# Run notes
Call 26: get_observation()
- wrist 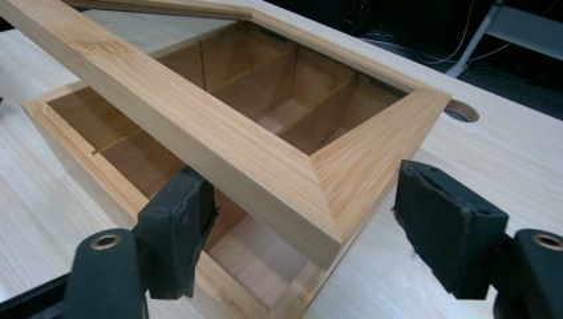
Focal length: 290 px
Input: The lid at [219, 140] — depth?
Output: 8.6 cm
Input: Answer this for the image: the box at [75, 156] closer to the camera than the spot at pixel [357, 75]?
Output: yes
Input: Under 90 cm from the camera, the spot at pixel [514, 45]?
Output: no
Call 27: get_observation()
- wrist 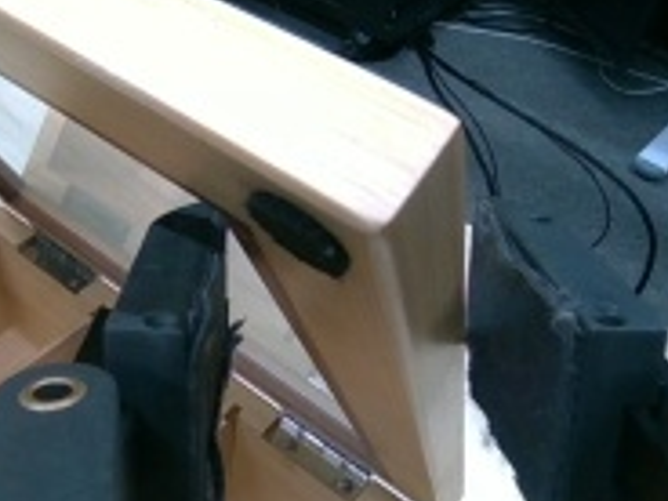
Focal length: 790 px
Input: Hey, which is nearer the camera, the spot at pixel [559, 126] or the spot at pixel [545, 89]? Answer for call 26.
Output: the spot at pixel [559, 126]
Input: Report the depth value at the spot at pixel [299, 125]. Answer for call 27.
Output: 7.5 cm
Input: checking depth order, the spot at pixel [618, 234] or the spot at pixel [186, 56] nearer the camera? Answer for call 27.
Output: the spot at pixel [186, 56]
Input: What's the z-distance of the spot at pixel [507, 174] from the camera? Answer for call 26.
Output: 30.7 cm
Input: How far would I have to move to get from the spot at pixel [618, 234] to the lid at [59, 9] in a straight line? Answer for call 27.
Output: 161.8 cm
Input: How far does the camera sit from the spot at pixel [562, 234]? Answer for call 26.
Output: 26.2 cm
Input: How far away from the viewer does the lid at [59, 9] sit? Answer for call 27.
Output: 8.3 cm
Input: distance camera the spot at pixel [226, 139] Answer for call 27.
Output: 7.4 cm
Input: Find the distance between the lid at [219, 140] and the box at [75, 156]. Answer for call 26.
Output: 13.1 cm
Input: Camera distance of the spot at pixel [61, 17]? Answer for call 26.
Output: 14.1 cm
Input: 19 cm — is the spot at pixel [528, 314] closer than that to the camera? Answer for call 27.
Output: yes
